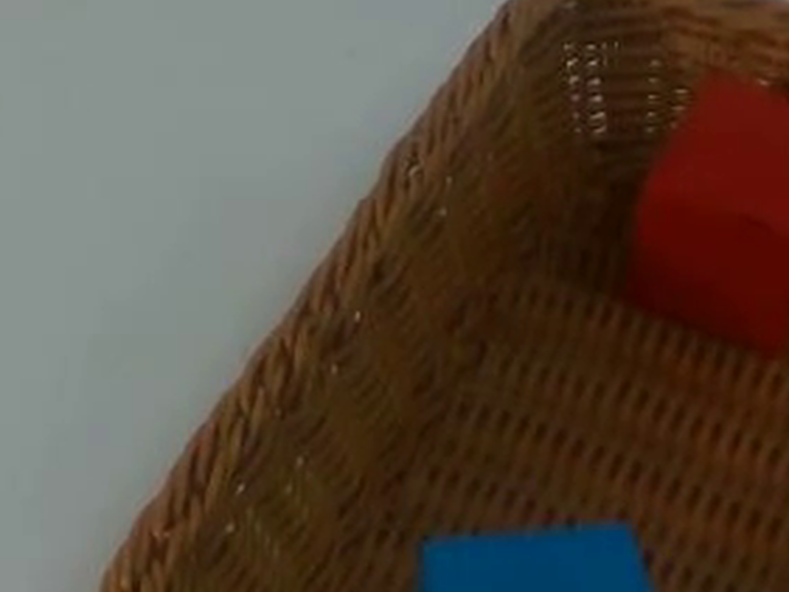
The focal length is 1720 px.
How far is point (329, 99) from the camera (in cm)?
59.5
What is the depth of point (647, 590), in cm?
39.0
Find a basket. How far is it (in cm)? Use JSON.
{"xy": [459, 380], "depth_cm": 50.0}
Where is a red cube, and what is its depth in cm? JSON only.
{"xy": [753, 180], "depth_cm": 46.6}
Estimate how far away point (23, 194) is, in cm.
57.6
